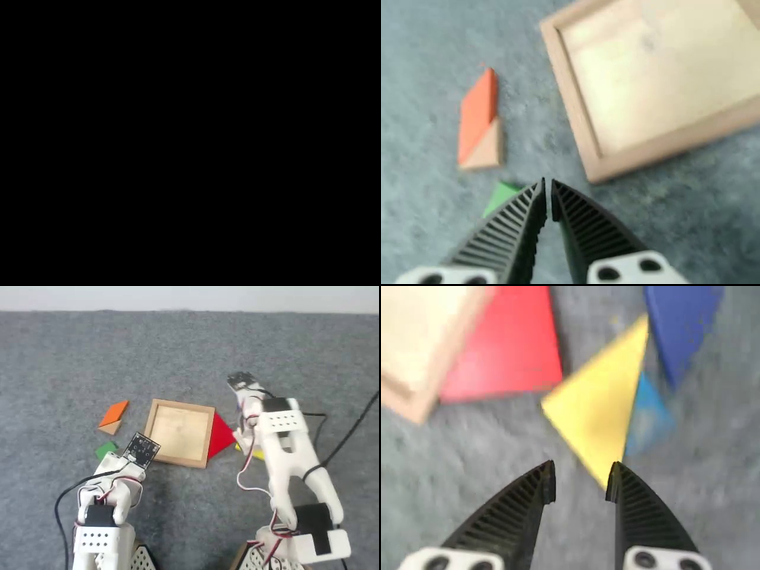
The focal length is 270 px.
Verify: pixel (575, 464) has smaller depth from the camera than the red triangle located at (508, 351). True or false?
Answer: False.
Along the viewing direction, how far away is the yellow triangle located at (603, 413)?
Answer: 14.8 cm.
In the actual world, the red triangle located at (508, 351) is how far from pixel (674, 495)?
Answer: 13.5 cm.
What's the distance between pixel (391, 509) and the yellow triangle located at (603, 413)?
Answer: 15.2 cm.
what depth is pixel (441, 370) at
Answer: 14.2 cm.
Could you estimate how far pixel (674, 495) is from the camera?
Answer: 17.5 cm.
